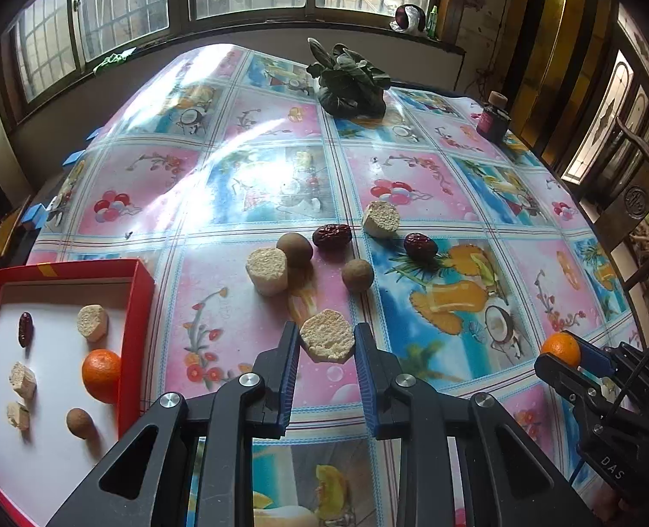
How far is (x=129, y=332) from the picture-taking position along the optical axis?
12.7 cm

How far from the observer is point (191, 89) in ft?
0.967

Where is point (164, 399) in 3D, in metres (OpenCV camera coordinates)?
(-0.049, 0.041, 0.062)

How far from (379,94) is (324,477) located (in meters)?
0.478

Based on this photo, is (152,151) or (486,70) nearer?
(152,151)

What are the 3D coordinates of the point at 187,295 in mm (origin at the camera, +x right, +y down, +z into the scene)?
(-99, 23, 173)

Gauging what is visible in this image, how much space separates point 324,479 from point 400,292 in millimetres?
136

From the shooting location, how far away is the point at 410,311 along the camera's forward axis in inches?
7.01

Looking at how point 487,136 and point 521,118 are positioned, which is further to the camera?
point 521,118

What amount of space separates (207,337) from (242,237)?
8.5 centimetres

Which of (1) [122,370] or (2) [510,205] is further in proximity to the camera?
(2) [510,205]

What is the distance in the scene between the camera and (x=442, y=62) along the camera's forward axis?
0.960 m

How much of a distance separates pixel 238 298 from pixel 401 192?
7.19 inches

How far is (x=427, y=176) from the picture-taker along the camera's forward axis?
273mm

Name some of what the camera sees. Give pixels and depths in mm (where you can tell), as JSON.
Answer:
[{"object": "longan", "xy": [80, 423]}, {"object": "pale crumbly cake", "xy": [327, 342], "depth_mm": 109}, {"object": "red date", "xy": [26, 330]}, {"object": "red box", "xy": [138, 315], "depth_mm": 142}]

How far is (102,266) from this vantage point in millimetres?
149

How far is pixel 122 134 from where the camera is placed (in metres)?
0.237

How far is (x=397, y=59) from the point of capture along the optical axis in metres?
0.952
